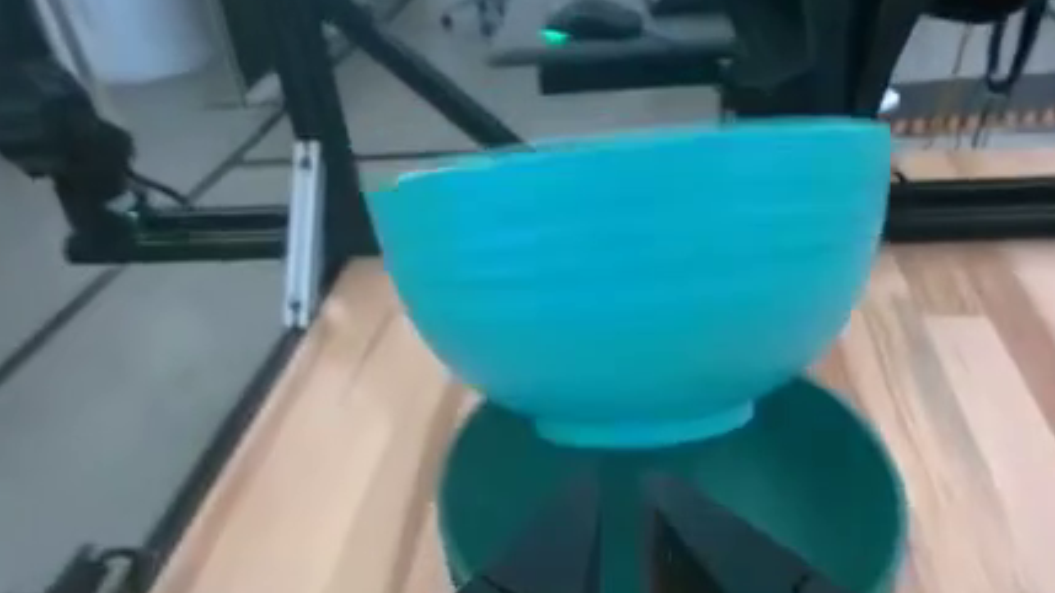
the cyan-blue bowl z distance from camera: 16.5 centimetres
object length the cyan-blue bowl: 10.9 centimetres
